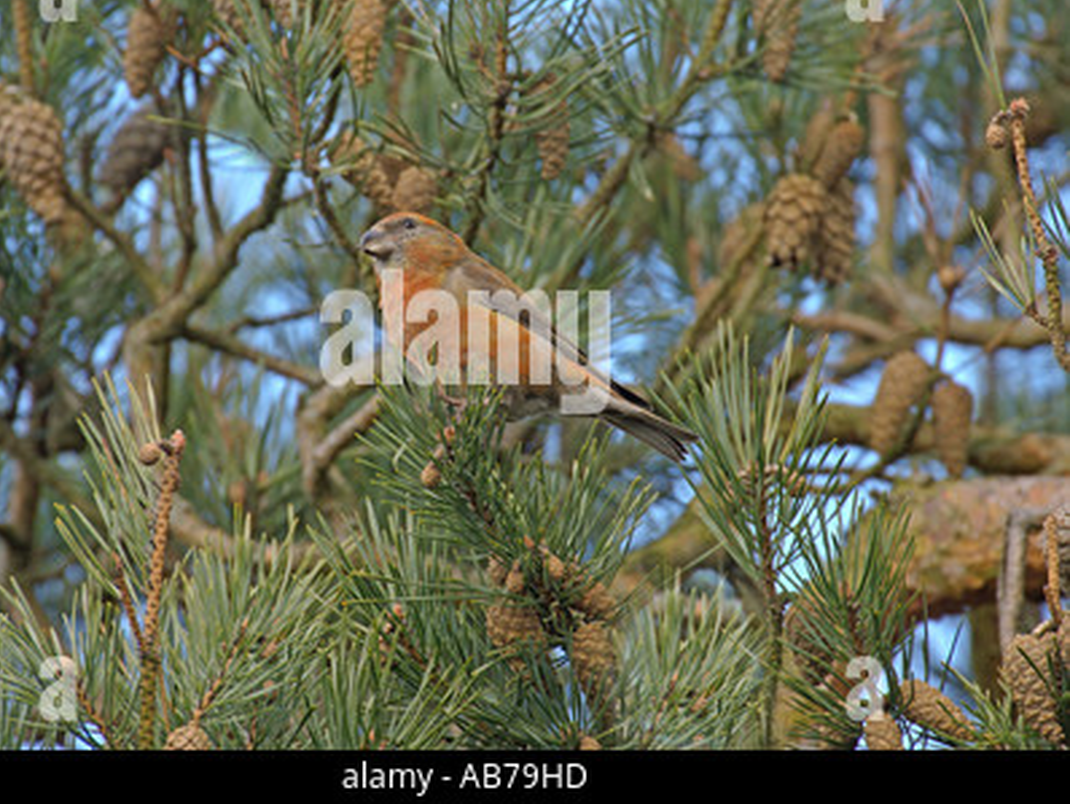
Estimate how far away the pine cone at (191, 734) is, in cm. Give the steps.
Edges: (164, 744), (213, 745)
Real size ≈ 5.8 cm
Size in the image = √((213 − 164)² + (745 − 744)²) = 49 px
Focal length ≈ 1360 px
Distance from the camera = focal length × real size ÷ size in the image = 1360 × 5.8 ÷ 49 = 161.0 cm
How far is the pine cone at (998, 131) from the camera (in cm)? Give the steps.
Edges: (1003, 109), (998, 150)
Real size ≈ 5.0 cm
Size in the image = √((1003 − 998)² + (150 − 109)²) = 41 px
Distance from the camera = focal length × real size ÷ size in the image = 1360 × 5.0 ÷ 41 = 165.9 cm
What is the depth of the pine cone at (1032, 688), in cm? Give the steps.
Edges: (1048, 631), (1050, 743)
Real size ≈ 13.6 cm
Size in the image = √((1050 − 1048)² + (743 − 631)²) = 112 px
Distance from the camera = focal length × real size ÷ size in the image = 1360 × 13.6 ÷ 112 = 165.1 cm
